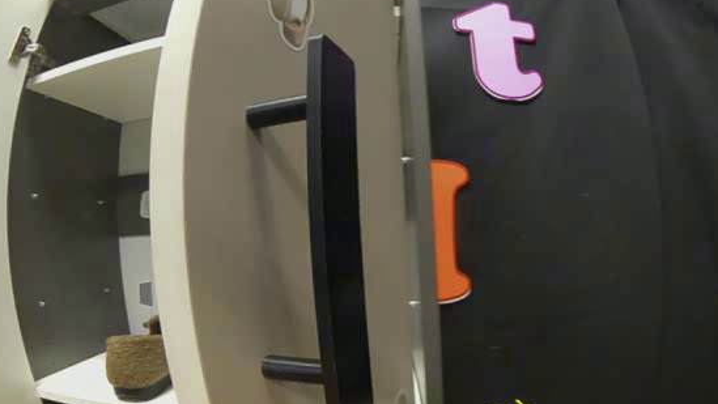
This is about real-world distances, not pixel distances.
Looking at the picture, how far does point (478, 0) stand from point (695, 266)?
3.054 feet

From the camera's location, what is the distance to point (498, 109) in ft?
2.957

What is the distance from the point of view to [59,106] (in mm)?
550

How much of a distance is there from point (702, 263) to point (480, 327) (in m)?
0.556

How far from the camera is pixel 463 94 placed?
91.0cm

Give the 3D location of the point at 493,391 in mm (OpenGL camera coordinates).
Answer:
(294, -476, -803)

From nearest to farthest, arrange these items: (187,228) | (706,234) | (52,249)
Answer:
(187,228)
(52,249)
(706,234)

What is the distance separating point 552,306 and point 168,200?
884mm

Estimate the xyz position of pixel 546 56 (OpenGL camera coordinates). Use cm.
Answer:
(45.8, 42.9, -92.3)

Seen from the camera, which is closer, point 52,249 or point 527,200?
point 52,249

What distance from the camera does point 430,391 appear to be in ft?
1.149

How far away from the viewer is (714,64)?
26.82 inches

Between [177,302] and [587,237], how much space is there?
91.5 cm

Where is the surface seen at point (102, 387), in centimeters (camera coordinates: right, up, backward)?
(-33.6, -25.2, -40.7)

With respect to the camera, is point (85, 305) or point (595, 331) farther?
point (595, 331)

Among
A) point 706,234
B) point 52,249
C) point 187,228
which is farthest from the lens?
point 706,234

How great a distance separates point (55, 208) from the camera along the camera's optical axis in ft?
1.778

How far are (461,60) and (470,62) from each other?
22 mm

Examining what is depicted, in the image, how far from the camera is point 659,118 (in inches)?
33.58

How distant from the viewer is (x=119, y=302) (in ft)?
2.250

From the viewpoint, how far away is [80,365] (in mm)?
504

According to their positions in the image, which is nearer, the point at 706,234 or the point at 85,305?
the point at 85,305

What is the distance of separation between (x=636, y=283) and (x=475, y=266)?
1.324ft
